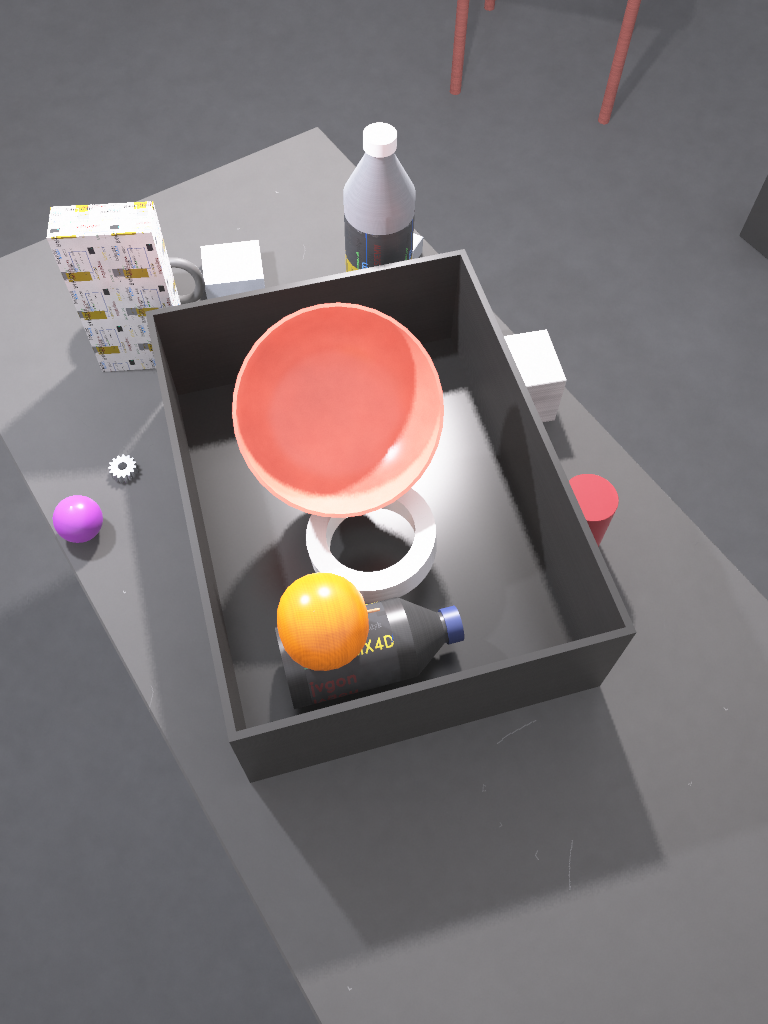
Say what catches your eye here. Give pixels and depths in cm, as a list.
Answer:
- box (114,276): 79.8 cm

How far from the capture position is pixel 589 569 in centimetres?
69.3

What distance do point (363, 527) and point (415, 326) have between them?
0.738 ft

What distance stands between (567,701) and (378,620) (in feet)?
0.58

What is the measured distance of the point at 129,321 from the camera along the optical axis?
849 mm

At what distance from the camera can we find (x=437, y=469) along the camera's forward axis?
2.796 ft

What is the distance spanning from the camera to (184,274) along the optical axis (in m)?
0.98

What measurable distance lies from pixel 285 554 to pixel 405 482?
0.461 ft

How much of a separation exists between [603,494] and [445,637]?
0.18m

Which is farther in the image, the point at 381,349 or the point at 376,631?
the point at 381,349

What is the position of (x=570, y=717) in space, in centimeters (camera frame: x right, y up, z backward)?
(15.5, -17.0, -73.6)

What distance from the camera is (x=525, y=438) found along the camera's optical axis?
0.77 metres

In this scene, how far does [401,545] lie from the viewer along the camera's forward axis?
2.660 ft

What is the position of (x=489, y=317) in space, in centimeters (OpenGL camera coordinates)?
(9.4, 17.4, -79.4)

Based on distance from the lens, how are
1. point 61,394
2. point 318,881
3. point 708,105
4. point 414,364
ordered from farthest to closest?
point 708,105 → point 61,394 → point 414,364 → point 318,881

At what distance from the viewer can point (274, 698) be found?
738 mm

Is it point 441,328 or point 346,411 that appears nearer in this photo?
point 346,411

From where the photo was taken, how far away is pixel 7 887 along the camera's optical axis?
1317 millimetres
